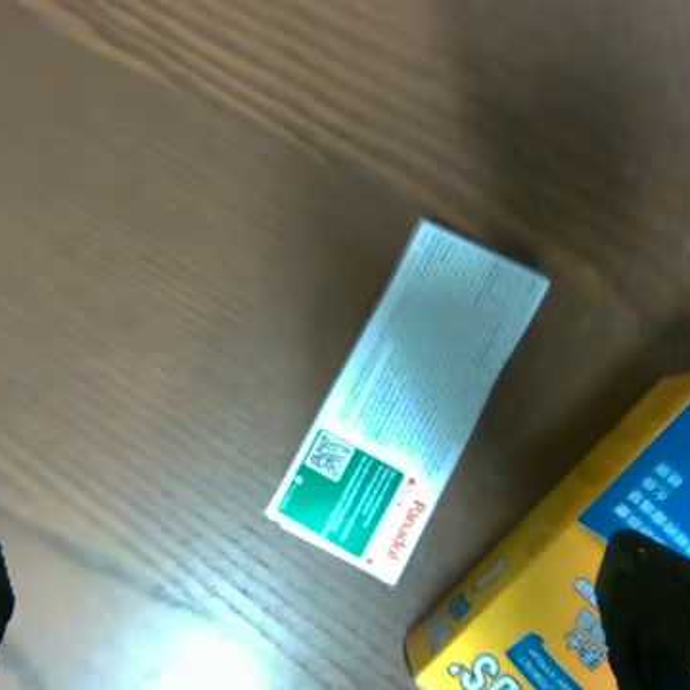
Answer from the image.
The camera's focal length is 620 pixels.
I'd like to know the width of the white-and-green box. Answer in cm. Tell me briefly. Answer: Somewhere near 4.9 centimeters.
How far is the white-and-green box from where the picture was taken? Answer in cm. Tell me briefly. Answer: Somewhere near 21.7 centimeters.
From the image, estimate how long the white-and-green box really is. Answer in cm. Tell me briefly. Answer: close to 11.9 centimeters
